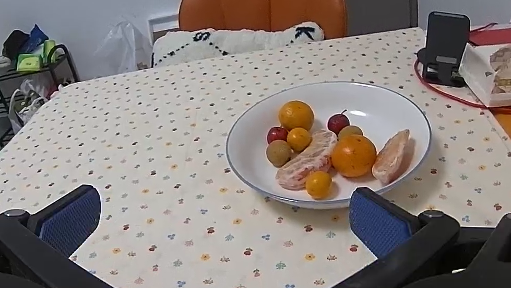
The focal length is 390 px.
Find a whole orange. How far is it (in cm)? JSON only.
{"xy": [354, 156], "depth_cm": 33.8}
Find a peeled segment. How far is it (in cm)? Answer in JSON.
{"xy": [392, 157], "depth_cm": 31.4}
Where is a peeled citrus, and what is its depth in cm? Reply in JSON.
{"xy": [308, 159], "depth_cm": 36.6}
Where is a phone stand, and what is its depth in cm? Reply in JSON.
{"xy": [444, 54], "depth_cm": 48.1}
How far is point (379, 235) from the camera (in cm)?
10.6
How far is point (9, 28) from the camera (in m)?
2.014
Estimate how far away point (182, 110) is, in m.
0.559
